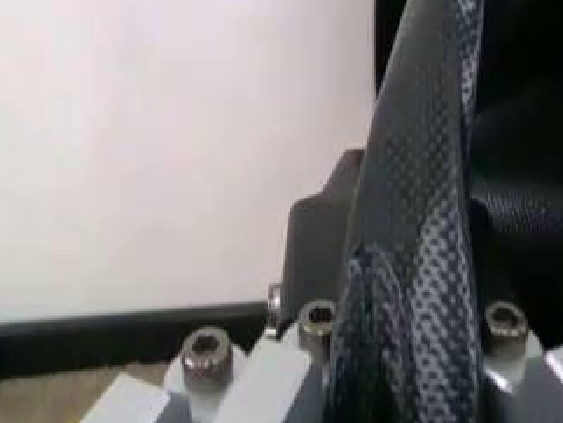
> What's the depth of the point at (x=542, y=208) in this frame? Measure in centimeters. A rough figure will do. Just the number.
14
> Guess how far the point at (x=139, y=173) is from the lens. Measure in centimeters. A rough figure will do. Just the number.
50
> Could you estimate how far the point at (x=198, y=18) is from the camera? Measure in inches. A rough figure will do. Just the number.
17
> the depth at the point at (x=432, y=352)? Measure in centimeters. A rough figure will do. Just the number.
8
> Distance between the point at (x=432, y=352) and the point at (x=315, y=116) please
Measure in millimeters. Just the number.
410
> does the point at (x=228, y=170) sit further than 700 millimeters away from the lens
no
